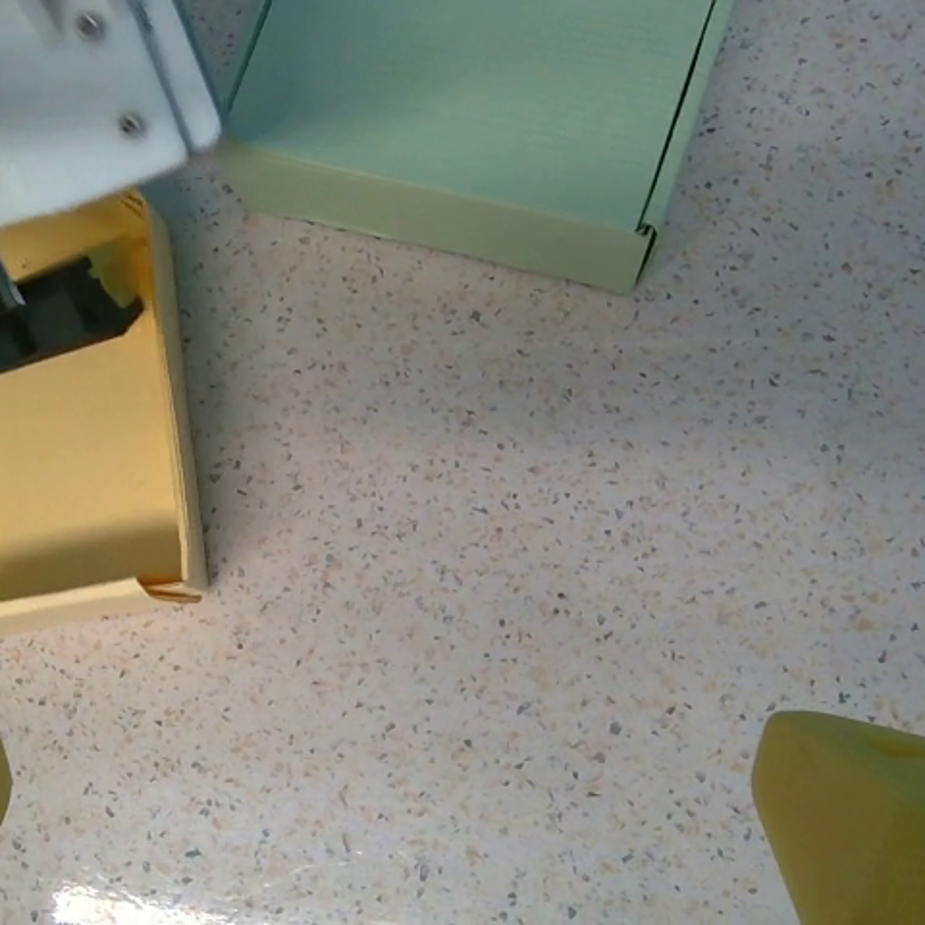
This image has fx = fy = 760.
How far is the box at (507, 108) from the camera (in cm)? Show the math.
True size ≈ 14.5 cm
Edges: (248, 51), (684, 148)
Size in pixels = sqrt((684 - 248)^2 + (148 - 51)^2) = 447 px
Depth = focal length * true size / size in pixels = 760 * 14.5 / 447 = 24.7 cm
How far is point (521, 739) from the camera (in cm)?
24.2
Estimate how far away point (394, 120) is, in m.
0.238
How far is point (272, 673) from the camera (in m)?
0.262
